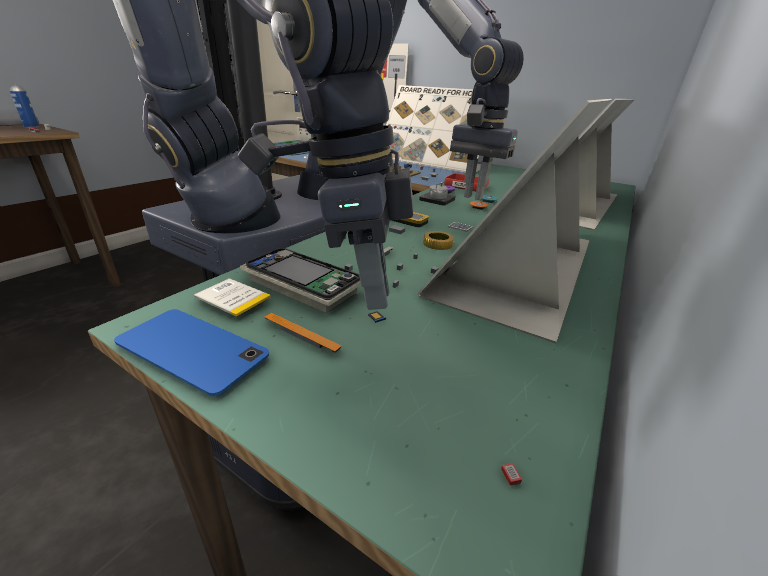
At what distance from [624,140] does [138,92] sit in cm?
277.5

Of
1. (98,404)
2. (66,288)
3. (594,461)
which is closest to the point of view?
(594,461)

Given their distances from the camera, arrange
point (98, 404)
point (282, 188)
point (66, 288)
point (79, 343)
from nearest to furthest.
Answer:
point (282, 188)
point (98, 404)
point (79, 343)
point (66, 288)

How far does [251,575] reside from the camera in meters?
0.915

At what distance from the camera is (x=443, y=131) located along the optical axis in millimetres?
1381

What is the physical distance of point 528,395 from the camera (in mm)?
373

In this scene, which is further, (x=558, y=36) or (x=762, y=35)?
(x=558, y=36)

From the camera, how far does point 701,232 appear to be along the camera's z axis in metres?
0.330

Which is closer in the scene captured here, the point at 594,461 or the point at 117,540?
the point at 594,461

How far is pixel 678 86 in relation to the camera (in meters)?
1.142

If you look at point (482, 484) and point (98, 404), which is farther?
point (98, 404)

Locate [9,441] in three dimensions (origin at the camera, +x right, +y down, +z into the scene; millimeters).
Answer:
(-1235, 506, 1206)

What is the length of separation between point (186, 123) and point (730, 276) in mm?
653

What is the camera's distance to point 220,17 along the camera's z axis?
75.5 centimetres

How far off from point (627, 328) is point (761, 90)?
1.085 feet

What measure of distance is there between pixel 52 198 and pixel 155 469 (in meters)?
1.880

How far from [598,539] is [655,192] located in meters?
0.780

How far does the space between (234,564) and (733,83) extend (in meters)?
1.036

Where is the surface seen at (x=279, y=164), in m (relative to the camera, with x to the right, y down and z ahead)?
(-0.435, -0.515, 1.524)

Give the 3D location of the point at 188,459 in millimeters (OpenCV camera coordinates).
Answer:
(-270, 237, 504)

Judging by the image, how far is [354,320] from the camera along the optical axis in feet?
1.556

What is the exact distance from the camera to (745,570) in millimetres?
126

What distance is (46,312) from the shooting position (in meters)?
1.841
